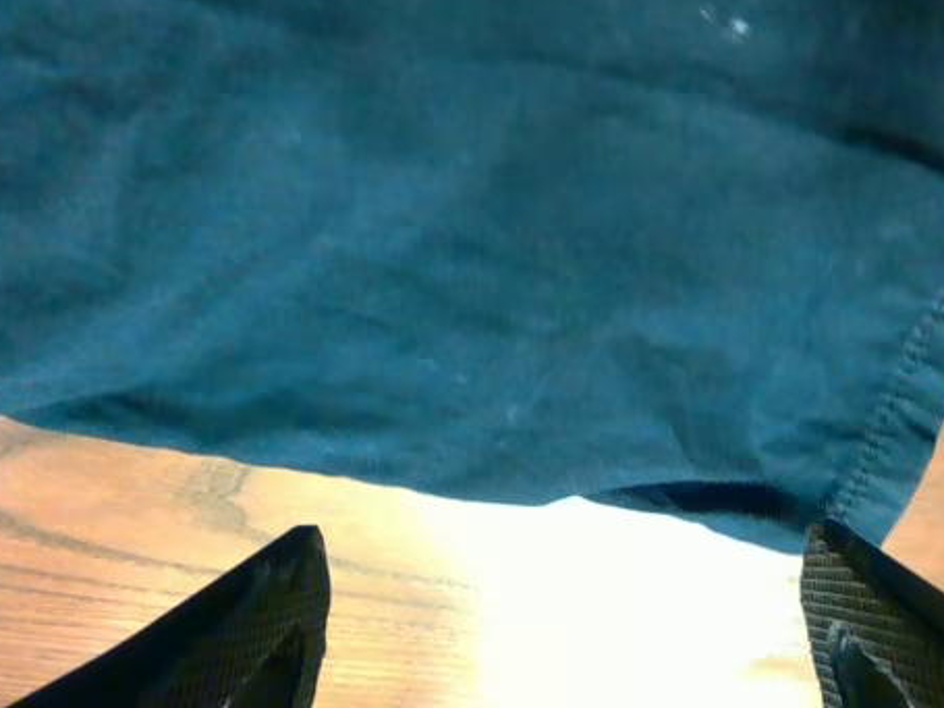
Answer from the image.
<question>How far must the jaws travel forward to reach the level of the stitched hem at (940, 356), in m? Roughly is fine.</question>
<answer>~0.05 m</answer>
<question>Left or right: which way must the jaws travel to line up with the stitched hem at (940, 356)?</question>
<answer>right</answer>
